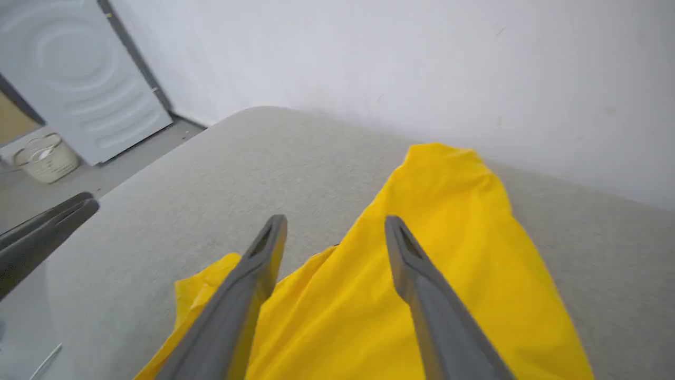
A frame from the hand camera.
Operator: Depth to the white door at pixel [74, 63], please.
[A] 1.099 meters
[B] 1.708 meters
[C] 2.656 meters
Robot: [A]
Operator: Estimate, in the real 3D scene, the distance from the white door at pixel [74, 63] to point [82, 164].
[A] 1.043 meters
[B] 0.577 meters
Robot: [B]
Operator: Next, the distance between the pale basket at pixel [45, 159] and the garment at pixel [448, 248].
[A] 3.924 meters
[B] 1.893 meters
Robot: [B]
Operator: Which is closer to where the photo was taken from, the garment at pixel [448, 248] or the pale basket at pixel [45, 159]?
[A] the pale basket
[B] the garment
Robot: [B]
Operator: How much more distant from the viewpoint is point [399, 159] than point [554, 292]?
[A] 0.183 meters
[B] 0.397 meters
[C] 0.864 meters
Robot: [A]
Operator: Please tell me the depth of point [128, 180] as seen from the camera.
[A] 0.243 meters
[B] 0.124 meters
[C] 0.475 meters
[D] 0.063 meters
Robot: [C]
Operator: Point [486, 124] — depth?
[A] 0.418 meters
[B] 0.239 meters
Robot: [A]
